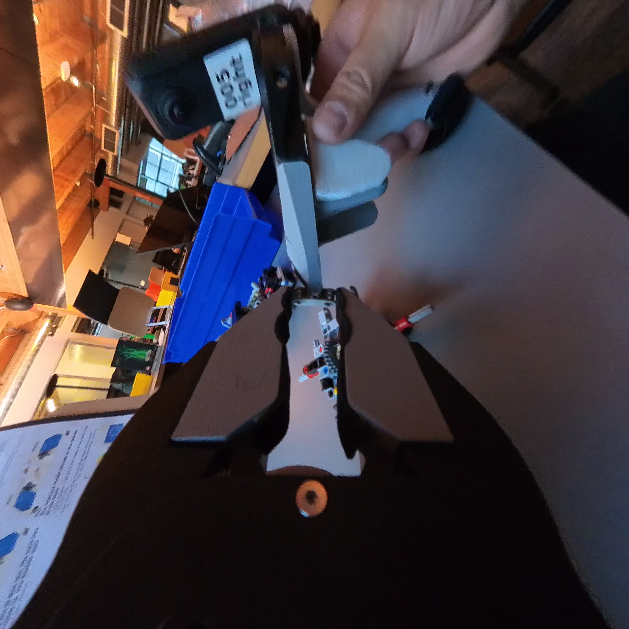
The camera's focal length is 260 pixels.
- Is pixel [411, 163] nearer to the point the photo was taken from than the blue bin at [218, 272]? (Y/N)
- Y.
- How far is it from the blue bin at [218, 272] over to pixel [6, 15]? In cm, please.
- It's about 452.6 centimetres.
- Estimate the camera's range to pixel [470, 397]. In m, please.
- 0.074 metres, roughly.
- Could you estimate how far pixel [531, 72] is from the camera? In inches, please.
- 29.1 inches from the camera.
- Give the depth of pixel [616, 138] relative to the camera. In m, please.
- 0.174 metres from the camera.
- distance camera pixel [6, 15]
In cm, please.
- Maybe 253.8 centimetres.
